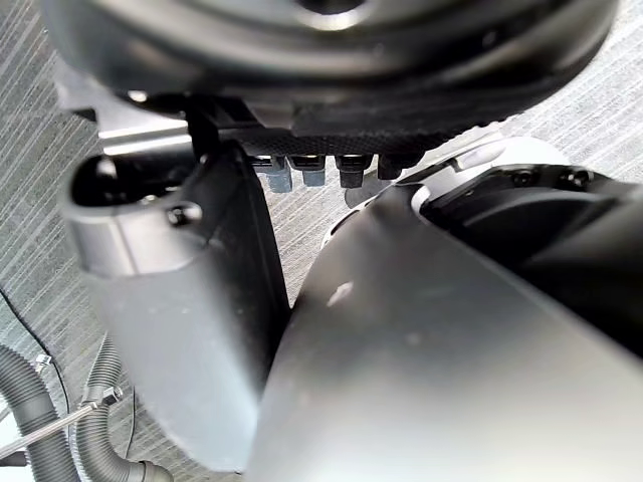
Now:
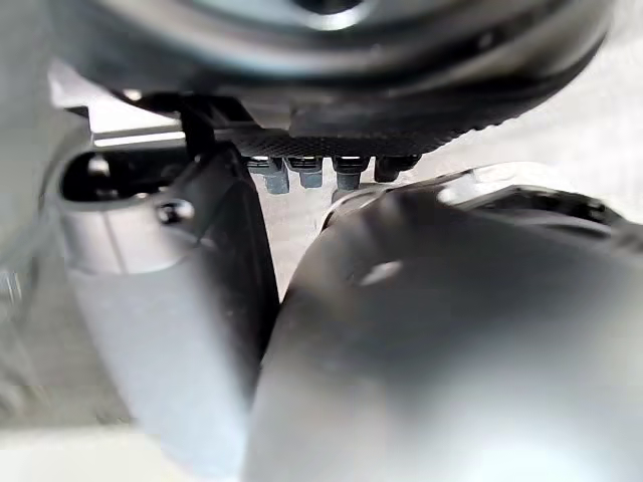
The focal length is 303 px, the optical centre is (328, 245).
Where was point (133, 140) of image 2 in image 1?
moved
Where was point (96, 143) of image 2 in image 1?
moved
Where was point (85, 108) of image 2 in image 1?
on the gripper
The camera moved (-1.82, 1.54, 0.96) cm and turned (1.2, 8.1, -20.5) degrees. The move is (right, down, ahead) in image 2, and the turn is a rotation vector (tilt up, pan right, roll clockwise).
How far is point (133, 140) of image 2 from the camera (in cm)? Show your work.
Same point in image 1: it moved, so can't triangulate
Estimated depth ≈ 5.2 cm
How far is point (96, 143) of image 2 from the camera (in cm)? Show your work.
Same point in image 1: it moved, so can't triangulate
Estimated depth ≈ 5.1 cm
